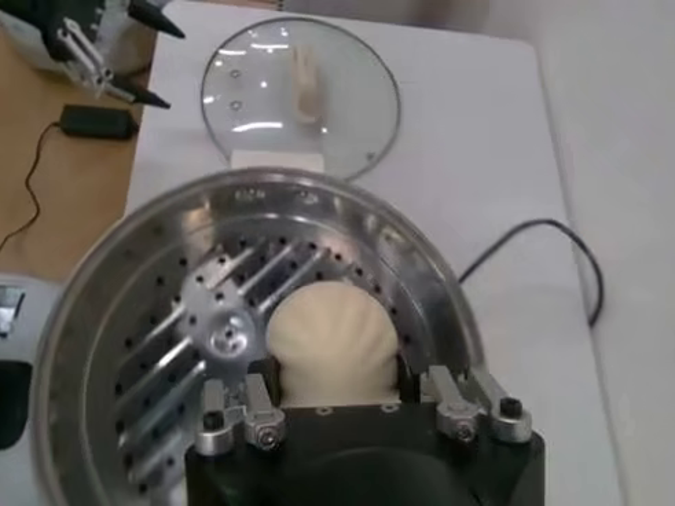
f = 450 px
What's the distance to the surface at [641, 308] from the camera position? Approx. 50.6cm
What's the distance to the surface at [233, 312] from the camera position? Approx. 37.6cm
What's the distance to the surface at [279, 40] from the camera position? Approx. 65.3cm
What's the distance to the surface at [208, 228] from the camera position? Approx. 39.0cm
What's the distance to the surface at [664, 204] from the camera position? Approx. 48.9cm
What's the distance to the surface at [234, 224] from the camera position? Approx. 39.5cm
